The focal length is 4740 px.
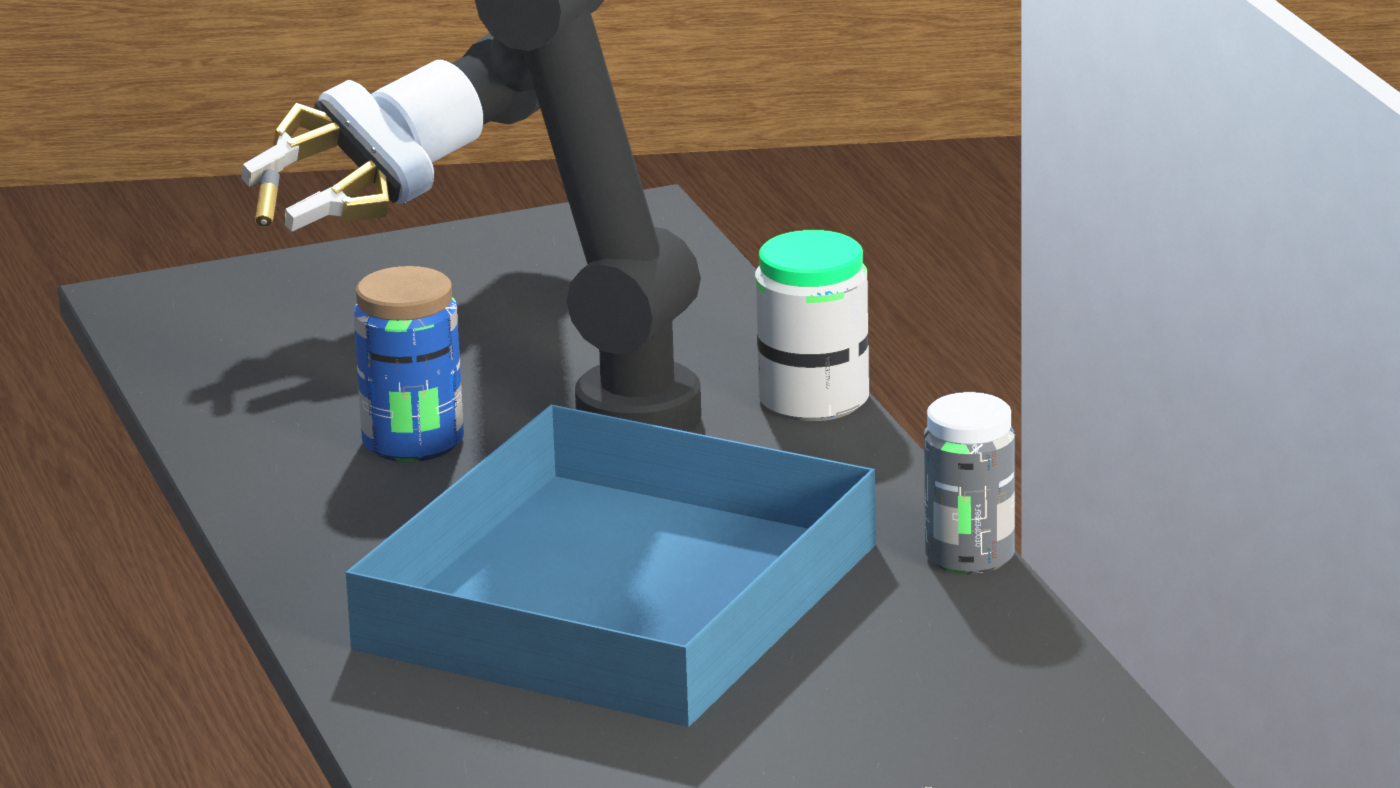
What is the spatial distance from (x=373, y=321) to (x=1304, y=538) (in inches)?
30.96

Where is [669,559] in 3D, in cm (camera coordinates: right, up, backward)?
(-2.3, -12.3, -351.3)

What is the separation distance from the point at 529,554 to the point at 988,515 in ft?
1.134

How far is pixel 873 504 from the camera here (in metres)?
3.514

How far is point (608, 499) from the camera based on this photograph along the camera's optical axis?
3.606 metres

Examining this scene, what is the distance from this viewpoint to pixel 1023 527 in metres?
4.445

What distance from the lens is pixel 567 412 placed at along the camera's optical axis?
3614 mm

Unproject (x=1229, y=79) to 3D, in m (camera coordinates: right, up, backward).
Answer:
(0.427, 0.254, -3.823)

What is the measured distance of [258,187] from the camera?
21.048 feet

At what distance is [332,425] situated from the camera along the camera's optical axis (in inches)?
147.43

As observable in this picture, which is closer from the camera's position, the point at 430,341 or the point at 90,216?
the point at 430,341

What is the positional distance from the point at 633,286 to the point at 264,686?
162.2cm

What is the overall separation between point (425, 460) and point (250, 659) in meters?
1.566

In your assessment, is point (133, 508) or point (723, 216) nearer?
point (133, 508)

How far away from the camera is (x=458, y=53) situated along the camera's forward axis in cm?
640.1

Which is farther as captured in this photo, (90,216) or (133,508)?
(90,216)

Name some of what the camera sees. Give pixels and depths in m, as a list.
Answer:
- jar [408,364]: 3.639 m
- bin [613,563]: 3.510 m

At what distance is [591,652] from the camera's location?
3.304 m
